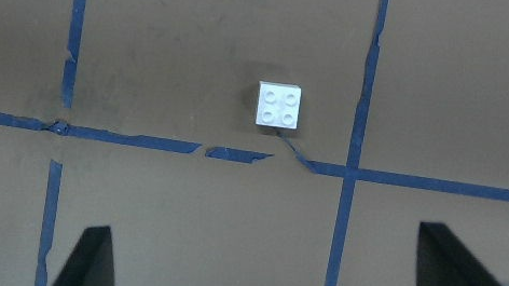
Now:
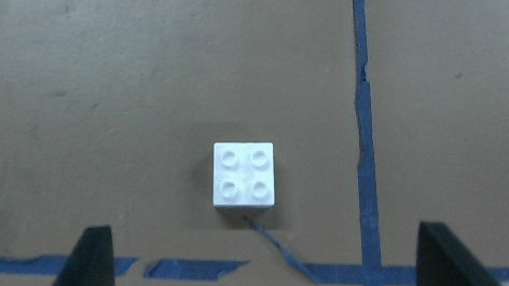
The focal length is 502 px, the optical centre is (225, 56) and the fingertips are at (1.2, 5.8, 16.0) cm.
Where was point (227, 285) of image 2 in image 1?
[257, 167]
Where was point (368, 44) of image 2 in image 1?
[386, 18]
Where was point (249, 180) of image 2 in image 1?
[282, 111]
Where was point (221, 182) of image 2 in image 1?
[263, 111]
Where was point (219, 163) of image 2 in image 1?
[263, 98]
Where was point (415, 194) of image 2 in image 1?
[393, 127]
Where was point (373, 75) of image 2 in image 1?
[384, 42]
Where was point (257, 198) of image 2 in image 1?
[285, 124]
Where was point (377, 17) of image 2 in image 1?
out of view
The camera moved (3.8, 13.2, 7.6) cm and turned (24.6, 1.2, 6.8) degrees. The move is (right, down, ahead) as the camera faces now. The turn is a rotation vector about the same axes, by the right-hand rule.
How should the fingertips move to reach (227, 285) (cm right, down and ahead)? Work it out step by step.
In image 1: (257, 167)
Lens distortion: small
With the camera's turn undone = (257, 167) rotated by (-24.6, -1.2, -6.8) degrees = (283, 429)
Disparity in y = 429 − 285 = 144 px
Pixels from centre = 429 − 56 = 373 px
Depth = (focal length × move down − pixels from centre × move ahead) ÷ disparity = (502 × 13.2 − 373 × 7.6) ÷ 144 = (6626.4 − 2834.8) ÷ 144 = 3791.6 ÷ 144 = 26.3 cm
Right of the camera = (x − centre x) × depth ÷ focal length = (227 − 225) × 26.3 ÷ 502 = 0.1 cm
Down from the camera = (y − centre y) × depth ÷ focal length = (285 − 56) × 26.3 ÷ 502 = 12.0 cm
Offset = (right, down, depth) − fingertips = (0.1, 12.0, 26.3) − (1.2, 5.8, 16.0) = (-1.1, 6.2, 10.3) cm
Between the fingers? no
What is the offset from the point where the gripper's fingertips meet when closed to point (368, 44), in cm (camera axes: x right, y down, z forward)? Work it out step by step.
In image 1: (386, 18)
Lens distortion: small
With the camera's turn undone = (386, 18) rotated by (-24.6, -1.2, -6.8) degrees = (390, 220)
Disparity in y = 220 − 44 = 176 px
Pixels from centre = 220 − 56 = 164 px
Depth = (focal length × move down − pixels from centre × move ahead) ÷ disparity = (502 × 13.2 − 164 × 7.6) ÷ 176 = (6626.4 − 1246.4) ÷ 176 = 5380 ÷ 176 = 30.6 cm
Right of the camera = (x − centre x) × depth ÷ focal length = (368 − 225) × 30.6 ÷ 502 = 8.7 cm
Down from the camera = (y − centre y) × depth ÷ focal length = (44 − 56) × 30.6 ÷ 502 = -0.7 cm
Offset = (right, down, depth) − fingertips = (8.7, -0.7, 30.6) − (1.2, 5.8, 16.0) = (7.5, -6.5, 14.6) cm
Between the fingers? no
